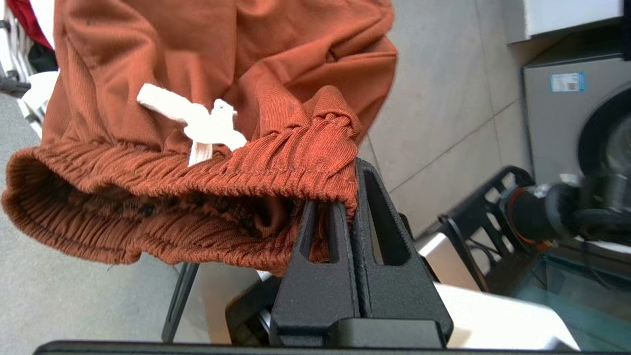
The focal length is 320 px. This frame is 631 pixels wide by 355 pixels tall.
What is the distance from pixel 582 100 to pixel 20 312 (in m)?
1.734

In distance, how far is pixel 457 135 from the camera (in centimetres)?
119.5

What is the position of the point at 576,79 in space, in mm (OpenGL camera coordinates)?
(954, 382, -1186)

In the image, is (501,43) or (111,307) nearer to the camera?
(111,307)

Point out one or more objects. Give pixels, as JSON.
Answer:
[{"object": "garment", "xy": [207, 124]}]

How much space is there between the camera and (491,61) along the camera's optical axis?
1234 mm

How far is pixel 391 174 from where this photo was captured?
3.407 ft

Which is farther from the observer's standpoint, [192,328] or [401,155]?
[401,155]

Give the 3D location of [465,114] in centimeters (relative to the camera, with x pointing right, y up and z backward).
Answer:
(54.7, 25.2, -119.9)

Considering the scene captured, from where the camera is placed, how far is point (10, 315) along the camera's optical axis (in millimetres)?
562

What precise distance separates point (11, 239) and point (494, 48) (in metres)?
1.517

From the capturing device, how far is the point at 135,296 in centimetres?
66.7

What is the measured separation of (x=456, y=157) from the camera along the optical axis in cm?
121.1

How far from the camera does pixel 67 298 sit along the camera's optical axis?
0.603m

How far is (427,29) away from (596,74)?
65.9 cm

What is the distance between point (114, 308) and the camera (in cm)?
64.8

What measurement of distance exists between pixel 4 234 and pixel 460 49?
4.295 ft
